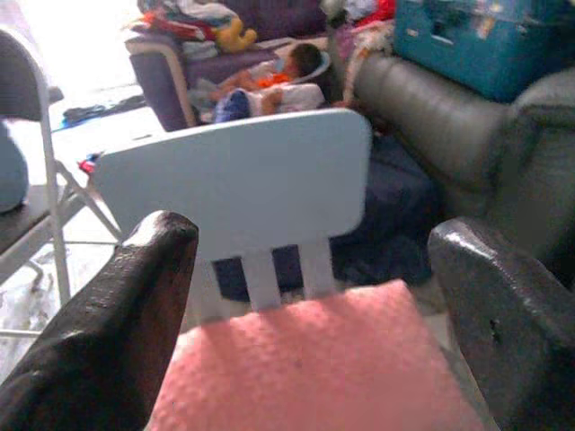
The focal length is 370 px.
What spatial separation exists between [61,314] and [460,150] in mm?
976

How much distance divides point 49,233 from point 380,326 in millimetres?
680

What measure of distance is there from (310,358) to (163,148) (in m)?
0.329

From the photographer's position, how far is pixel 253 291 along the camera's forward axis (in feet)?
1.847

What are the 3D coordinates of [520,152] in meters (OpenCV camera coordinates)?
(0.503, -0.136, 0.789)

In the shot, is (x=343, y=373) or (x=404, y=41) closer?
(x=343, y=373)

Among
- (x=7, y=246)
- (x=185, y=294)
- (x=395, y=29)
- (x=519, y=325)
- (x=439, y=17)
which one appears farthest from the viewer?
(x=395, y=29)

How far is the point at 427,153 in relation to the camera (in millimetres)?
1038

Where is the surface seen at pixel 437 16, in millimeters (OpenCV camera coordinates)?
(405, -546, 996)

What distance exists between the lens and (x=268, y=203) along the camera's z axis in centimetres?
50.0

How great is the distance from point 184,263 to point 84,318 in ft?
0.105

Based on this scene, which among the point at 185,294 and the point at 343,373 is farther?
the point at 343,373

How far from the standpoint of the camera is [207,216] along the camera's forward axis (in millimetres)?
491

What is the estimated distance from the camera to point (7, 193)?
2.479ft

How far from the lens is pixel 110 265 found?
0.071 meters

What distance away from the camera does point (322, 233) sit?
537mm

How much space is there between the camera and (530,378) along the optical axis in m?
0.063

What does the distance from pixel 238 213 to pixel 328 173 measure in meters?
0.134

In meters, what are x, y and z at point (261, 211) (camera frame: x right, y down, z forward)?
(-0.039, -0.004, 0.503)

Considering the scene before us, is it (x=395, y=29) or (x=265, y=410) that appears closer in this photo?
(x=265, y=410)

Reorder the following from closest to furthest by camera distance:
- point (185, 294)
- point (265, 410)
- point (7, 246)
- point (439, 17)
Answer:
point (185, 294) < point (265, 410) < point (7, 246) < point (439, 17)

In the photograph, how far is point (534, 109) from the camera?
720mm

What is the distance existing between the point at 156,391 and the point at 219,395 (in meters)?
0.425
